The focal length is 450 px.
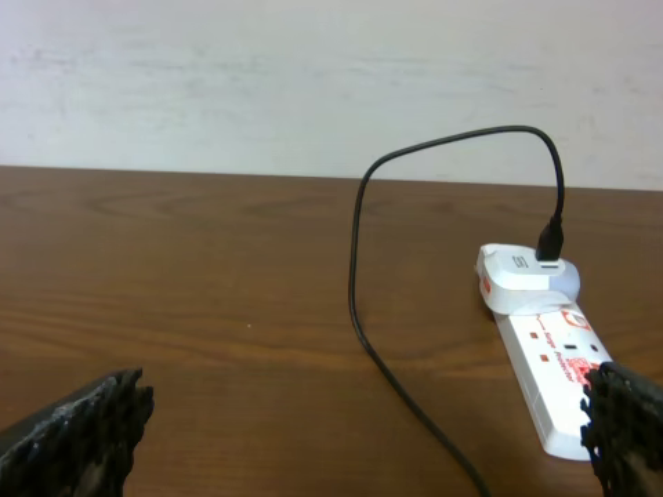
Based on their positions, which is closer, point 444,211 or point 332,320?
point 332,320

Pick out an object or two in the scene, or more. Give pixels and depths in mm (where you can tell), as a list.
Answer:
- socket (557, 362): 291 mm
- cable (352, 271)
- white wall (332, 83): 552 mm

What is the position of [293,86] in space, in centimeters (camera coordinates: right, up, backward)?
(-4.6, 20.1, -55.7)

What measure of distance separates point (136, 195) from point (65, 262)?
14.7 centimetres

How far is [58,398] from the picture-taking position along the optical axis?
30.1 cm

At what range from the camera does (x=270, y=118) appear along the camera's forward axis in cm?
58.0

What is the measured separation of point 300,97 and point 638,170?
0.461 m

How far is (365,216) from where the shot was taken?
1.674 ft

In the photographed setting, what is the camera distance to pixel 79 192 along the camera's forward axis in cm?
56.8

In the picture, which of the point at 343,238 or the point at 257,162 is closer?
the point at 343,238

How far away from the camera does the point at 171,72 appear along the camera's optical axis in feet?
1.835

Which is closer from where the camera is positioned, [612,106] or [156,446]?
[156,446]

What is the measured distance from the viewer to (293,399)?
29.6 centimetres

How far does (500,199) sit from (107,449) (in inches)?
20.95

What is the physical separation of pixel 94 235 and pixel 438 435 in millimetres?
397

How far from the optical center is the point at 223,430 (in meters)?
0.277

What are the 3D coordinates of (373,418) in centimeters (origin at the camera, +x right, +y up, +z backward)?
(2.7, -10.8, -28.2)

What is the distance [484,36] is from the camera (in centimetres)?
51.1
